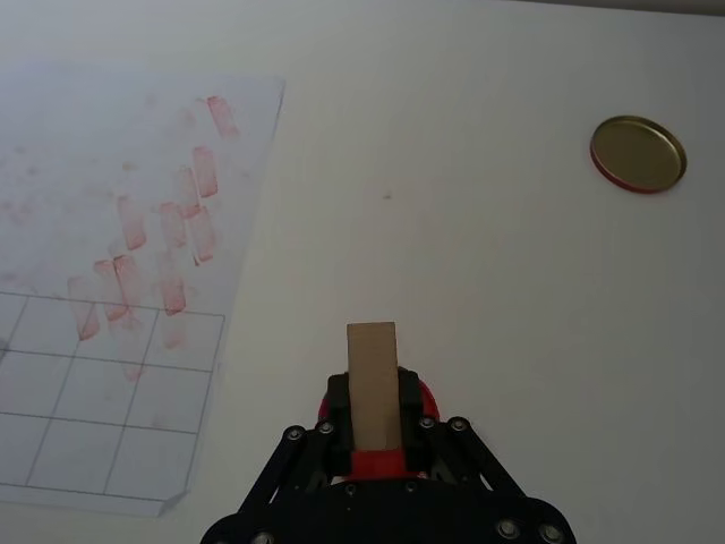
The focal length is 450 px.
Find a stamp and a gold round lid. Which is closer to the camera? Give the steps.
Stamp: pixel (374, 381), depth ≈ 16.3 cm
Gold round lid: pixel (637, 153), depth ≈ 31.5 cm
Compare the depths: 16.3 < 31.5
Closer to the camera: stamp
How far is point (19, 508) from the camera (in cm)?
21.8
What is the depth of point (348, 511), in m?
0.106
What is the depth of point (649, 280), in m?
0.279
